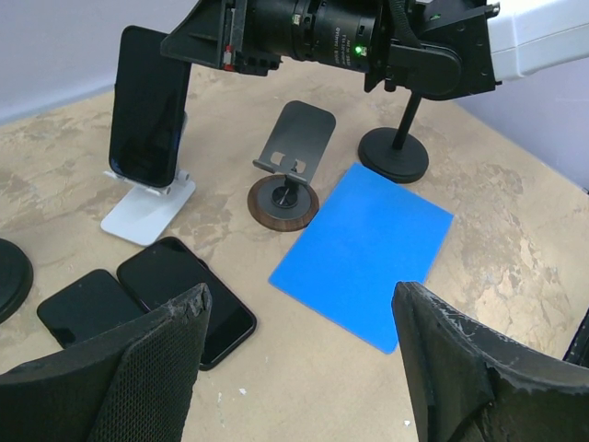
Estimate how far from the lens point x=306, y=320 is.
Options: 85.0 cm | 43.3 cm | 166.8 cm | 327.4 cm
43.3 cm
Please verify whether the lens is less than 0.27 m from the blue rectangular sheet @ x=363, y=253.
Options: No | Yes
No
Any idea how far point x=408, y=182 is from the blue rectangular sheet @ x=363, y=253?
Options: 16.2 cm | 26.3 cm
16.2 cm
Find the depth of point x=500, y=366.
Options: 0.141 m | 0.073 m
0.073 m
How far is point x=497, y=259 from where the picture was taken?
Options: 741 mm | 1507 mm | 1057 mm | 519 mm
519 mm
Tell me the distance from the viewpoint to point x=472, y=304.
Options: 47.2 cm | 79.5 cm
47.2 cm
